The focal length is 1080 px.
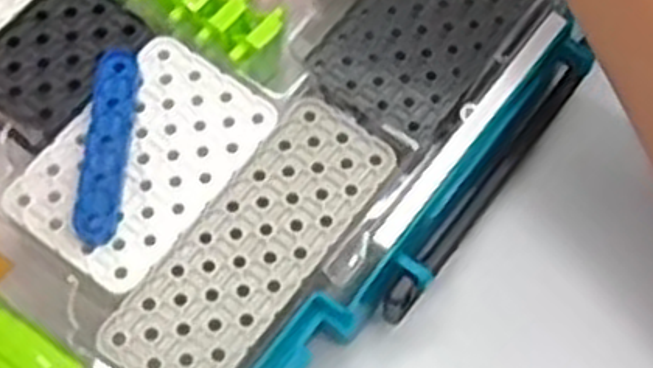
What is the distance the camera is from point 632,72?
31.1 centimetres

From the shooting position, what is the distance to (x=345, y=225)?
12.72 inches

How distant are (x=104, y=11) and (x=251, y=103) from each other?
58mm

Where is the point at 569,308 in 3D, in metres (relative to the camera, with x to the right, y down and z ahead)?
(0.081, 0.041, 0.353)

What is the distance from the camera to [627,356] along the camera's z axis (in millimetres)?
348

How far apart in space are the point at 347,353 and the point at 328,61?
0.097 m

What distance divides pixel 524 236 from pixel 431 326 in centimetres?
4.4

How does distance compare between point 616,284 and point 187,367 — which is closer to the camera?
point 187,367

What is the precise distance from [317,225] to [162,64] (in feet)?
0.243

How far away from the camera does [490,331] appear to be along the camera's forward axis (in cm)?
35.2

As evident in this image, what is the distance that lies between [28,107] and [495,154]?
0.482 ft

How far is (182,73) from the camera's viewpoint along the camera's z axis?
13.52 inches

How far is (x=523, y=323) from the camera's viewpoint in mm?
353

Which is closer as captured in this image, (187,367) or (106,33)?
(187,367)

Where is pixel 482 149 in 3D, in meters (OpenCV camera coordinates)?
(0.050, -0.011, 0.341)

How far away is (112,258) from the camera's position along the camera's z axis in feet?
1.047

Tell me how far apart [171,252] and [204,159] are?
0.103 ft

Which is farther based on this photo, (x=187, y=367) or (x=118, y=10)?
(x=118, y=10)

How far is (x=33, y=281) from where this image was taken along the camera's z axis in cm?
34.7

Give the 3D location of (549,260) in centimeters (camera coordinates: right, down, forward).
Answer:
(7.5, 2.6, 35.6)

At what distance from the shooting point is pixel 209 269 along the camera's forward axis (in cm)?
31.8
